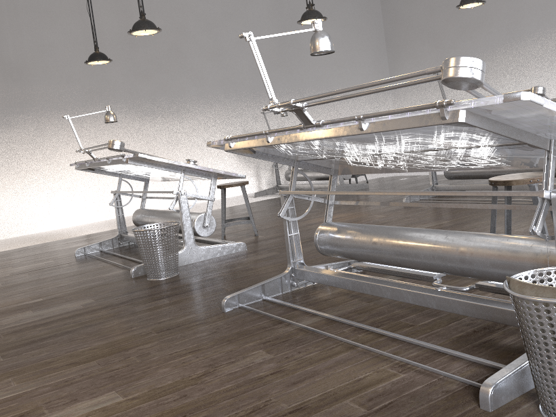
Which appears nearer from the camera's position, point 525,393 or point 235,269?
point 525,393

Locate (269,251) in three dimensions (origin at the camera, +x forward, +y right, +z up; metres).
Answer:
(4.85, -0.07, -0.34)

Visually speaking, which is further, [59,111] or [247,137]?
[59,111]

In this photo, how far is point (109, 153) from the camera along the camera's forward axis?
9469mm

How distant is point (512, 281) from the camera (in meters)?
1.67

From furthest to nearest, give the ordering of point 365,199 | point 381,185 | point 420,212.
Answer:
point 381,185, point 365,199, point 420,212

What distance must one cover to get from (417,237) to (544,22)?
26.5 ft

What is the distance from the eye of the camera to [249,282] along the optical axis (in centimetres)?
386

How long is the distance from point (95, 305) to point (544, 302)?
116 inches

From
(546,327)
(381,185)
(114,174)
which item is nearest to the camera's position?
(546,327)

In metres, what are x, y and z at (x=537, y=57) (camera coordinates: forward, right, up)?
(9.53, 4.23, 2.46)

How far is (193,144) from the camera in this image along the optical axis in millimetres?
10201

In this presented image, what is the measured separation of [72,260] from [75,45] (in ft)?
15.2

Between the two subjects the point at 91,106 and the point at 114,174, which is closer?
the point at 114,174

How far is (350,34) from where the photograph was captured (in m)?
11.9

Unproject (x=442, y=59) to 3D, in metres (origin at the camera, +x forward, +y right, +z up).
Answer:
(11.20, 3.14, 2.84)

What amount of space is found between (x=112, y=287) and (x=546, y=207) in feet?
10.4

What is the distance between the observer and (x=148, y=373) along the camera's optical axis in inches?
98.6

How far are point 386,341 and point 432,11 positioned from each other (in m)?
10.0

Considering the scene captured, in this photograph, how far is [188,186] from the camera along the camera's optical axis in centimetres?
1018

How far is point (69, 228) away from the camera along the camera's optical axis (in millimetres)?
8914

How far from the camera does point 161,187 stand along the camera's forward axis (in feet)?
32.6

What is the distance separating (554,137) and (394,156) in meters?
0.92
